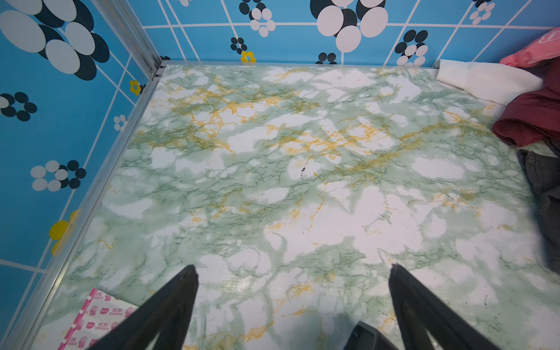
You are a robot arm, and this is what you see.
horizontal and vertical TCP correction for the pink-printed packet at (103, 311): 22.8 centimetres to the left, 17.2 centimetres down
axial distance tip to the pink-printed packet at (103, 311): 8.0 centimetres
